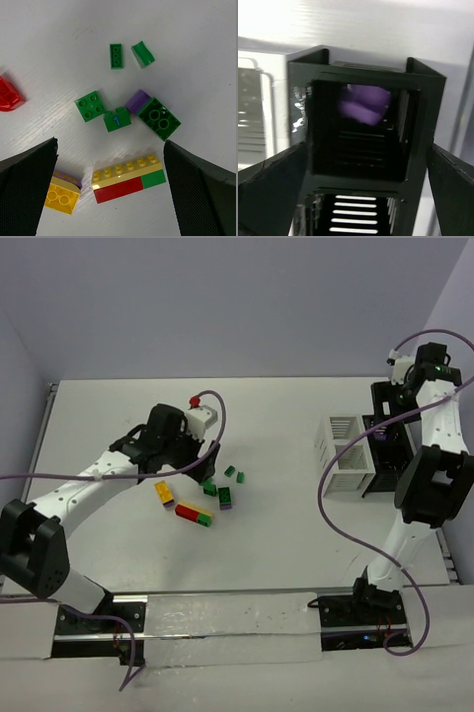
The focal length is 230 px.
Q: How far away is the black container at (416, 80) from the hand's fingertips?
A: 5.6 cm
